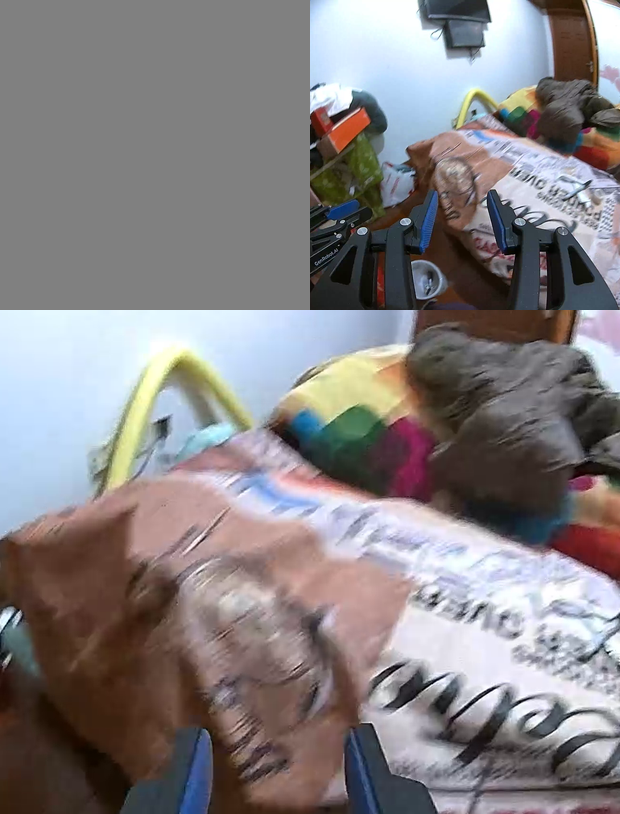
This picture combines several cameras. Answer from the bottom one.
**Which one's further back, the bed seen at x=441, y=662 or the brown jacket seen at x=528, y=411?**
brown jacket

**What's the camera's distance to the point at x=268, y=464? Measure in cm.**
83.2

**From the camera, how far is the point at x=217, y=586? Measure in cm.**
43.5

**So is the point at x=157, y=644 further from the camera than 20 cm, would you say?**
yes

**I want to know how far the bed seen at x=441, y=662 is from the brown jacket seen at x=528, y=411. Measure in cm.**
40.9

